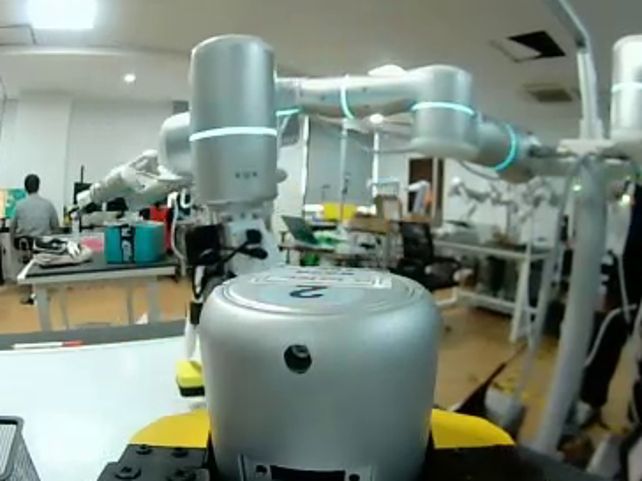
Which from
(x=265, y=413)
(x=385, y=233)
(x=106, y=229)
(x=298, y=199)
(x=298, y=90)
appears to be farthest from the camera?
(x=298, y=199)

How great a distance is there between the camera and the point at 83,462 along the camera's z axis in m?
0.270

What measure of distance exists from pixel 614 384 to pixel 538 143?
196.0 centimetres

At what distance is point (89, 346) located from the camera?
557 mm

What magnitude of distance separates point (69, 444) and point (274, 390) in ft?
1.302

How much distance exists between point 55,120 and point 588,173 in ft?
16.884

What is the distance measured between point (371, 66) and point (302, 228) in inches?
90.43

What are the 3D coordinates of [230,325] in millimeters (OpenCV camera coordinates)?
(-18, 16, 70)

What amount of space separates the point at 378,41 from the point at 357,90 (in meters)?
2.939

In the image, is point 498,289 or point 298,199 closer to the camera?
point 498,289

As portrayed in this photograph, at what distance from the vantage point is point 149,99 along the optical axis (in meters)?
4.487

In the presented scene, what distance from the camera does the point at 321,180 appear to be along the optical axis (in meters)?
5.138

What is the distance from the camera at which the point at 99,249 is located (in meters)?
1.596

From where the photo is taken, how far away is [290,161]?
508.1 centimetres

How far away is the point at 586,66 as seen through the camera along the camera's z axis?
2.473ft

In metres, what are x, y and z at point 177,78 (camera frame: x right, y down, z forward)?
(-1.742, -1.975, 3.994)

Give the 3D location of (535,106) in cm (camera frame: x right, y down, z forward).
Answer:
(286.1, -183.1, 420.1)

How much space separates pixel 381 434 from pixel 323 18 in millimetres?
3343

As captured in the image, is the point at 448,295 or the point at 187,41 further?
the point at 448,295

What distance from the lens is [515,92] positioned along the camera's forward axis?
12.761 ft

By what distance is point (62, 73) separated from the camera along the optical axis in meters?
3.221

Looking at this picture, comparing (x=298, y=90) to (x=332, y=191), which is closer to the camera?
(x=298, y=90)

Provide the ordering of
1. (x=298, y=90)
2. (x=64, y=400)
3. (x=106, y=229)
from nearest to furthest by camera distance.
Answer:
(x=64, y=400)
(x=298, y=90)
(x=106, y=229)
